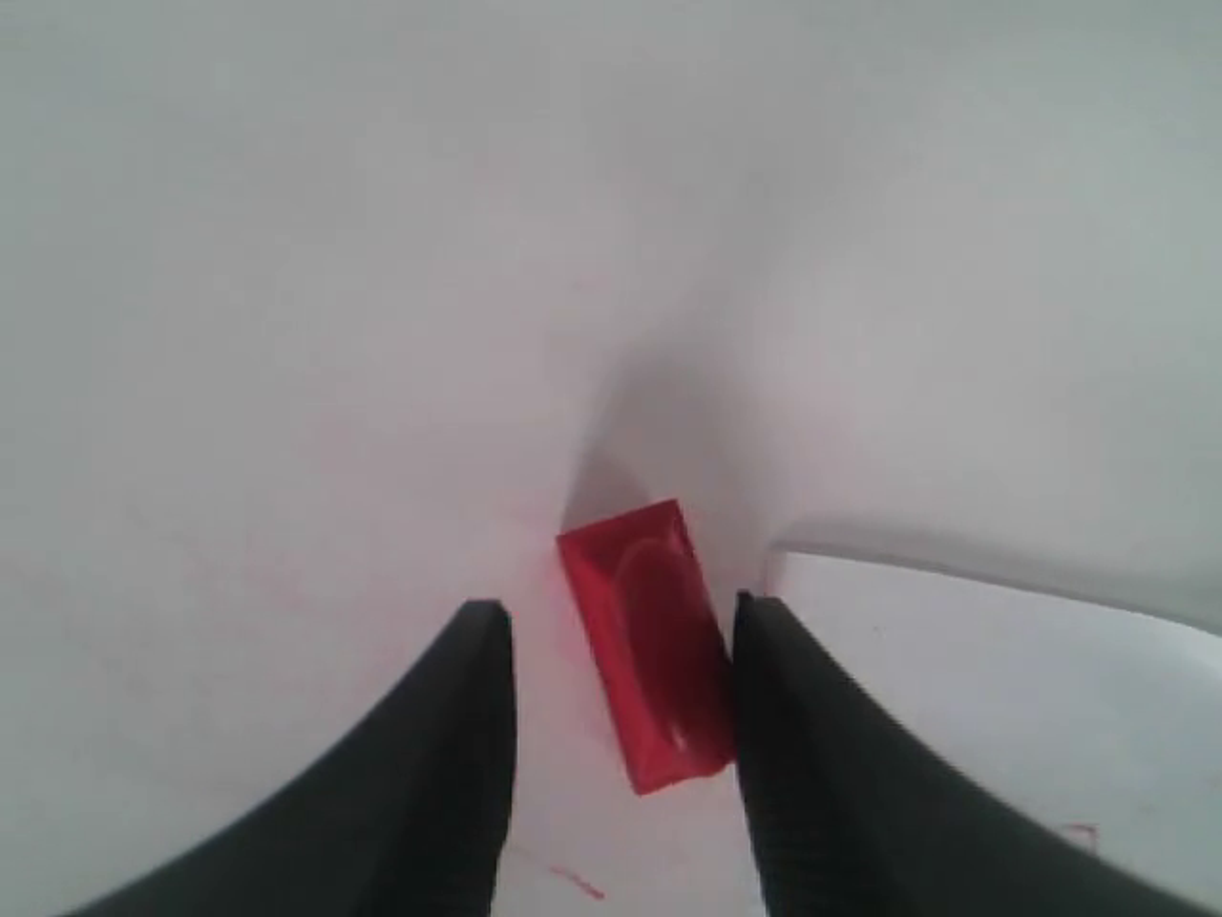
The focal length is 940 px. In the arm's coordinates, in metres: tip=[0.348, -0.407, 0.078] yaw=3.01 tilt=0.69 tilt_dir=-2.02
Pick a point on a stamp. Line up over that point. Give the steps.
Stamp: pixel (648, 640)
Spot straight below the gripper: (549, 676)
Error right in the image ≈ 0.007 m
Error up in the image ≈ 0.004 m
Image right, in the arm's axes = (cos(yaw), sin(yaw)) = (cos(3.01), sin(3.01)) = (-0.991, 0.131)
Image up, in the arm's axes = (-sin(yaw), cos(yaw)) = (-0.131, -0.991)
Move = error right * image right + error up * image up = 0.007 * (-0.991, 0.131) + 0.004 * (-0.131, -0.991) = (-0.007, -0.003) m
New position = tip + move = (0.348, -0.407) + (-0.007, -0.003) = (0.341, -0.410) m
Distance to move = sqrt((-0.007)^2 + (-0.003)^2) = 0.008 m
Lined up before moving (within 0.02 m)? 0.008 < 0.02, so yes
